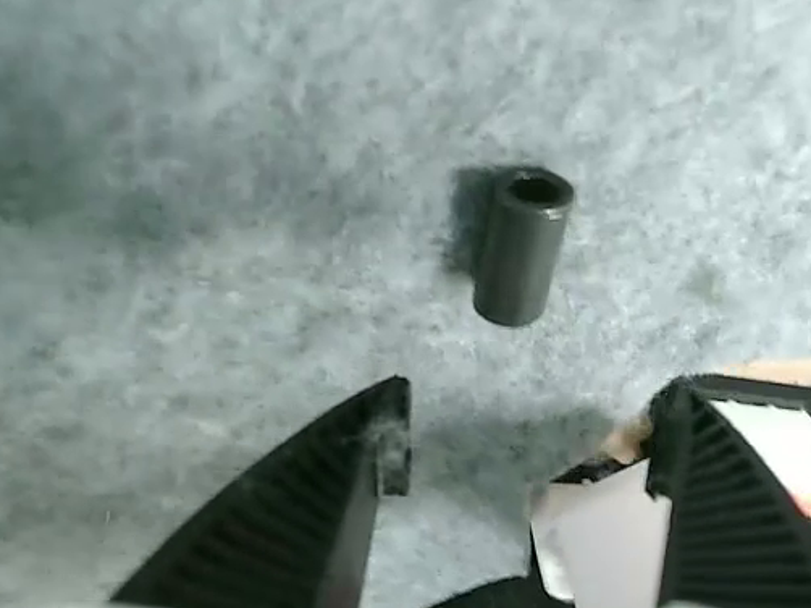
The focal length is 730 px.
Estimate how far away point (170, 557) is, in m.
0.083
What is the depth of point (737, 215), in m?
0.173
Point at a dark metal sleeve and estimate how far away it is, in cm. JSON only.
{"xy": [533, 199], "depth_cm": 15.6}
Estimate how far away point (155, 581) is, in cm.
8.0
